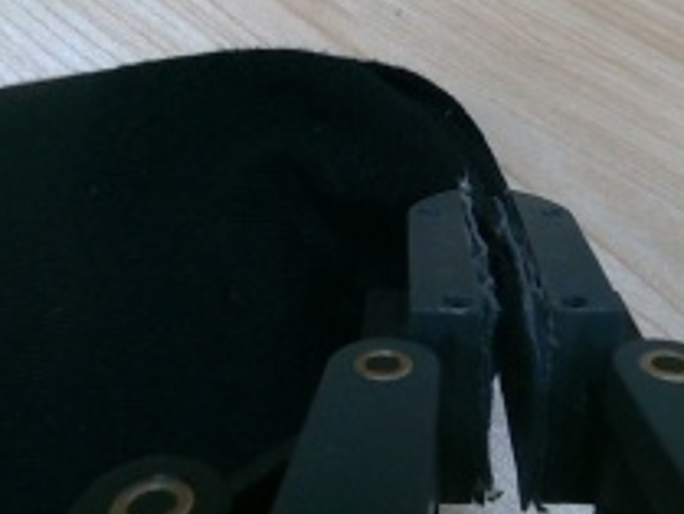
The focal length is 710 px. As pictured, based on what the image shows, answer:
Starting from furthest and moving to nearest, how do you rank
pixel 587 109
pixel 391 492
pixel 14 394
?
pixel 587 109, pixel 14 394, pixel 391 492

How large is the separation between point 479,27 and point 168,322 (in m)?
0.094

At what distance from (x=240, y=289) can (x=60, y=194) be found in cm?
3.5

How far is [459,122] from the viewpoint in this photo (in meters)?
0.138

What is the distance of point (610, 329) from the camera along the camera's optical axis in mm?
74

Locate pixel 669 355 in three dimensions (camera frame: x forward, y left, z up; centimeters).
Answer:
(6.8, -3.3, -1.0)

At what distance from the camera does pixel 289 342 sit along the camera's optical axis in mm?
111

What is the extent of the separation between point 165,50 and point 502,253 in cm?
9.4

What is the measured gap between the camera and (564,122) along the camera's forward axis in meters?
0.147

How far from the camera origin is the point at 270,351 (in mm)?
110

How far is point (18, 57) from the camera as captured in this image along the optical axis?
0.501 feet

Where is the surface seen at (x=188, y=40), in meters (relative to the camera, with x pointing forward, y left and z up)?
(0.154, 0.033, 0.046)

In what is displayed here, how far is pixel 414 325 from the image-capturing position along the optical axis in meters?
0.078

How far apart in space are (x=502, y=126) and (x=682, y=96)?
0.139 ft

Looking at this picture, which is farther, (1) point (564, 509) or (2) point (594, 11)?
(2) point (594, 11)

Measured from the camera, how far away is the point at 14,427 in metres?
0.105

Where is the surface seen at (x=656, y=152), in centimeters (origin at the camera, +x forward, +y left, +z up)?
(14.5, -6.8, 2.2)

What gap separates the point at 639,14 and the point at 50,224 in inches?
5.16

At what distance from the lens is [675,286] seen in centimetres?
13.7

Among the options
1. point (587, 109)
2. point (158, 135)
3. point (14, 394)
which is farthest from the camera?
point (587, 109)

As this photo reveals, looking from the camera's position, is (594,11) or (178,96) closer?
(178,96)

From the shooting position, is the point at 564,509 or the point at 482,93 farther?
the point at 482,93
